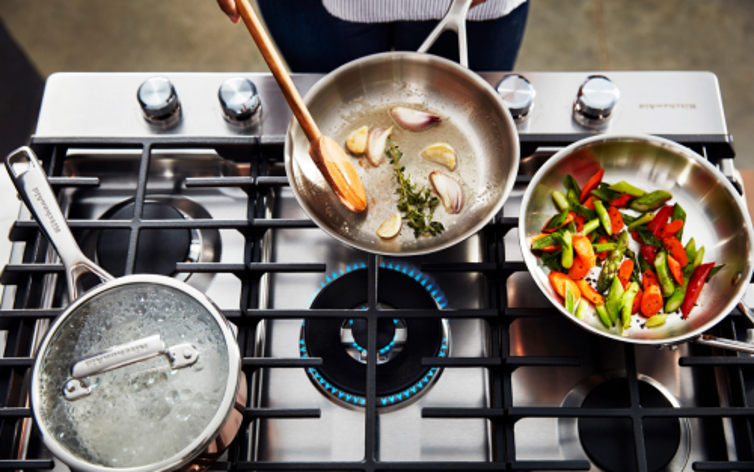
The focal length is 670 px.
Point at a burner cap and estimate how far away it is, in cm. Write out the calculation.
Position in the image: (391, 371)
Endpoints: (303, 332), (447, 343)
Span in pixels = √((447 - 303)² + (343 - 332)²) = 144 px
True span ≈ 15.9 cm
Depth = focal length × true span / span in pixels = 670 × 15.9 / 144 = 74.0 cm
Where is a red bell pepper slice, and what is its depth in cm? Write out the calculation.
Position in the image: (695, 288)
Endpoints: (683, 318), (709, 263)
Span in pixels = √((709 - 683)² + (318 - 263)²) = 61 px
True span ≈ 6.7 cm
Depth = focal length × true span / span in pixels = 670 × 6.7 / 61 = 73.6 cm
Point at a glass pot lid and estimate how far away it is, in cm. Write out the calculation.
Position in the image: (134, 377)
Endpoints: (36, 419), (231, 337)
Span in pixels = √((231 - 36)² + (419 - 337)²) = 212 px
True span ≈ 19.0 cm
Depth = focal length × true span / span in pixels = 670 × 19.0 / 212 = 60.0 cm
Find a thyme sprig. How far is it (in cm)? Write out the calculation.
Position in the image: (413, 198)
Endpoints: (388, 137), (432, 234)
Span in pixels = √((432 - 388)² + (234 - 137)²) = 107 px
True span ≈ 12.0 cm
Depth = focal length × true span / span in pixels = 670 × 12.0 / 107 = 75.1 cm
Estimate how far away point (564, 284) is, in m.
0.723
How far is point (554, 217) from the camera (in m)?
0.764
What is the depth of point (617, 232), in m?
0.755
